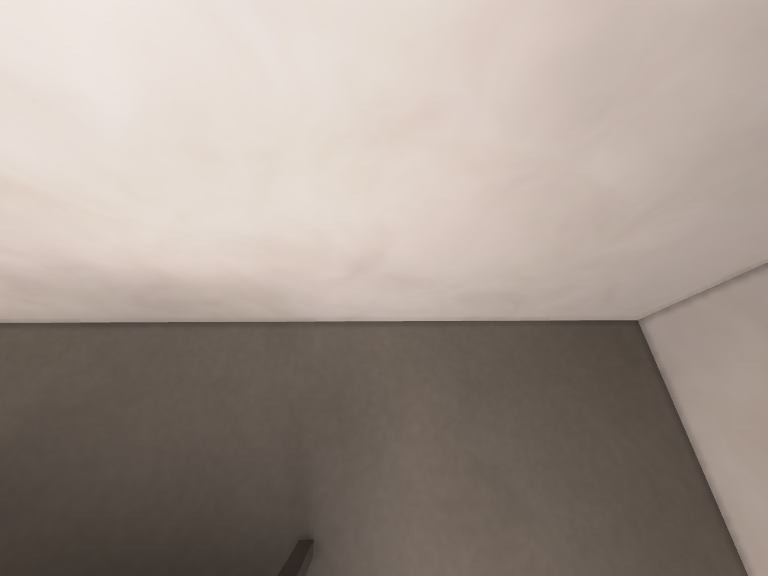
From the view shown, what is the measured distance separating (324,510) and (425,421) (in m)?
0.576

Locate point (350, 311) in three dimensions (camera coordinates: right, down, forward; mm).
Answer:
(-172, 120, 1576)

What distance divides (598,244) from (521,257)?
25.9cm

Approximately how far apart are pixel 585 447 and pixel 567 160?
1.423m

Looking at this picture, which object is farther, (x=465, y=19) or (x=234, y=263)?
(x=234, y=263)

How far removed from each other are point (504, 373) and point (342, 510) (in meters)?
1.010

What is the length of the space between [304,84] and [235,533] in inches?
63.11

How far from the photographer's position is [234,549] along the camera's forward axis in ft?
4.030

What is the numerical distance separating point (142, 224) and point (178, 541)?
1243mm

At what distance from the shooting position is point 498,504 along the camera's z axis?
136.6 centimetres

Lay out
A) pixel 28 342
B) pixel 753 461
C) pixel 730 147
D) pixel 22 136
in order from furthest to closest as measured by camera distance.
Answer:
pixel 28 342
pixel 753 461
pixel 730 147
pixel 22 136

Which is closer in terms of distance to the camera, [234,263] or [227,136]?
[227,136]

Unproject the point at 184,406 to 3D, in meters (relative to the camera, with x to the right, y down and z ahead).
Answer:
(-0.939, 0.558, 1.447)

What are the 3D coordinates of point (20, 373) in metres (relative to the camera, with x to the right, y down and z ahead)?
(-1.722, 0.405, 1.457)

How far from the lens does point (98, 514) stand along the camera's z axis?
4.085ft

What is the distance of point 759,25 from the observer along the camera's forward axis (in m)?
0.520

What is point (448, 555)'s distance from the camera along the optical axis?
4.173ft

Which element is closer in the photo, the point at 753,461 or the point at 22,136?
the point at 22,136

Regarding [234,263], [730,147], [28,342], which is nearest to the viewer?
[730,147]

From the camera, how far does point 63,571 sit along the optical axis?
45.74 inches

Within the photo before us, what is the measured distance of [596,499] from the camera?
1.404 m

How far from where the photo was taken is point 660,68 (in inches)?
22.68

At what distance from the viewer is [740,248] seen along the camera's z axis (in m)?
1.157
